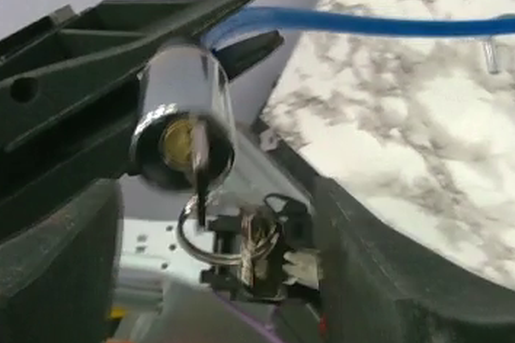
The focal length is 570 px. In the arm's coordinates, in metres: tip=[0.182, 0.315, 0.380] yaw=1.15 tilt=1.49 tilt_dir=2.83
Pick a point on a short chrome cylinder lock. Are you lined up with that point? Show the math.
Short chrome cylinder lock: at (182, 112)
Spot straight below the gripper: (216, 193)
Error right in the image ≈ 0.022 m, ignoring height (the point only appears left of the landing spot because of the viewpoint)
Error up in the image ≈ 0.005 m
Image right, in the arm's axes = (cos(yaw), sin(yaw)) = (cos(1.15), sin(1.15)) = (0.408, 0.913)
Image up, in the arm's axes = (-sin(yaw), cos(yaw)) = (-0.913, 0.408)
Move = error right × image right + error up × image up = 0.022 × (0.408, 0.913) + 0.005 × (-0.913, 0.408) = (0.004, 0.022) m
New position = tip + move = (0.182, 0.315) + (0.004, 0.022) = (0.186, 0.337) m
Length of the move = √(0.004² + 0.022²) = 0.022 m
Lined up (within 0.02 m)? 0.022 ≥ 0.02, so no
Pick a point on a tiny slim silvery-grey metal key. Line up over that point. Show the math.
Tiny slim silvery-grey metal key: at (198, 170)
Spot straight below the gripper: (216, 193)
Error right in the image ≈ 0.016 m, ignoring height (the point only appears left of the landing spot because of the viewpoint)
Error up in the image ≈ -0.005 m, ignoring height (the point only appears above the landing spot because of the viewpoint)
Image right, in the arm's axes = (cos(yaw), sin(yaw)) = (cos(1.15), sin(1.15)) = (0.408, 0.913)
Image up, in the arm's axes = (-sin(yaw), cos(yaw)) = (-0.913, 0.408)
Move = error right × image right + error up × image up = 0.016 × (0.408, 0.913) + (-0.005) × (-0.913, 0.408) = (0.011, 0.013) m
New position = tip + move = (0.182, 0.315) + (0.011, 0.013) = (0.193, 0.328) m
Length of the move = √(0.011² + 0.013²) = 0.017 m
Already lined up (within 0.02 m)? 0.017 < 0.02, so yes
